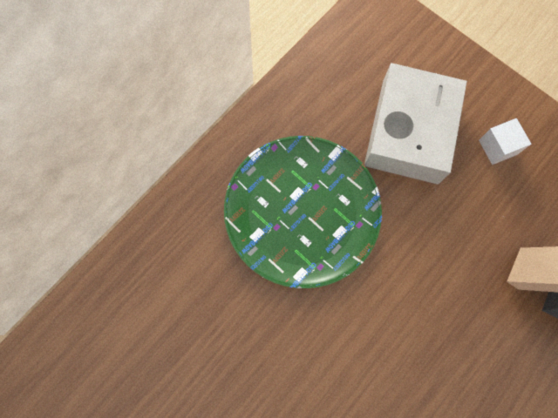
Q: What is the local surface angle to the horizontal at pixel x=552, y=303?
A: 90°
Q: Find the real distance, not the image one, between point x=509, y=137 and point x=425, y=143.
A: 13 centimetres
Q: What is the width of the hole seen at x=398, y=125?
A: 4 centimetres
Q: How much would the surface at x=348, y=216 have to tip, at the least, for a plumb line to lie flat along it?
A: 90°
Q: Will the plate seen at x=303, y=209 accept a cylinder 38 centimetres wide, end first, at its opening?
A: no
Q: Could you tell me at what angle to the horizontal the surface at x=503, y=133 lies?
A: 0°
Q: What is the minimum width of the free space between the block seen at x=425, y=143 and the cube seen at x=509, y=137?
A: 5 centimetres
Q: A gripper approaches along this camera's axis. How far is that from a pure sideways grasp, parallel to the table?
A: 75°
